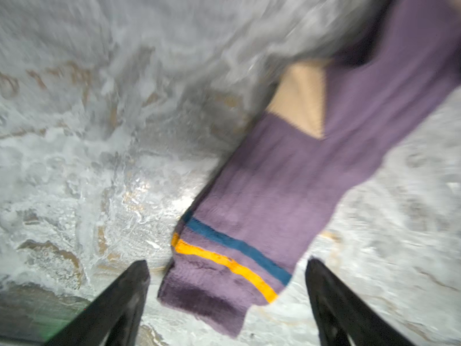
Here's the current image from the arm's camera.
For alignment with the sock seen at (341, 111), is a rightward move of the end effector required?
Yep
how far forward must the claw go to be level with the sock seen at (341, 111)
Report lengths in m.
0.070m
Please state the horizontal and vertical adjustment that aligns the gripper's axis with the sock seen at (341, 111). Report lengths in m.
0.078m to the right, 0.058m up
